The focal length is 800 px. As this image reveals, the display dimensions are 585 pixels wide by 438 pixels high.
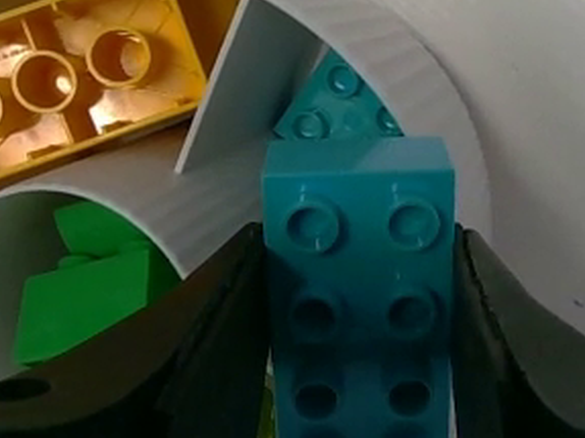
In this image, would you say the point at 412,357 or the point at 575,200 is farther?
the point at 575,200

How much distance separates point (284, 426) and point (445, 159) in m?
0.056

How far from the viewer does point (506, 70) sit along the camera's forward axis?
0.769ft

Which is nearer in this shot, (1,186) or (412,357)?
(412,357)

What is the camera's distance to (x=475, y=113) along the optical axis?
0.241 meters

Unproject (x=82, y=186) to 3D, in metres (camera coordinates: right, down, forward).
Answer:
(-0.038, -0.006, 0.154)

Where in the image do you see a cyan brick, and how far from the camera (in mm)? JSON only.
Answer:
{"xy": [359, 308], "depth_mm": 139}

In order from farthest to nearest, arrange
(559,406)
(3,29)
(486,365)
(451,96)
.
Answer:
1. (451,96)
2. (3,29)
3. (486,365)
4. (559,406)

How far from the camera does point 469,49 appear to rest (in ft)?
0.774

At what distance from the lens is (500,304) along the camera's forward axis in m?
0.103

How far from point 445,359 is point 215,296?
51 mm

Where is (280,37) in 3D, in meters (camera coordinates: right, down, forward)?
(-0.002, -0.041, 0.179)

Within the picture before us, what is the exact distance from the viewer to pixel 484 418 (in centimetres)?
9.1

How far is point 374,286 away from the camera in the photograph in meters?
0.137

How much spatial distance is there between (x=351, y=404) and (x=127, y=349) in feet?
0.205

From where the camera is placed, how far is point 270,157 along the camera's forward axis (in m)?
0.142

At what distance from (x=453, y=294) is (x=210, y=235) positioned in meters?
0.049

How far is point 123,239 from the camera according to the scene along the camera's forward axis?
0.173 metres
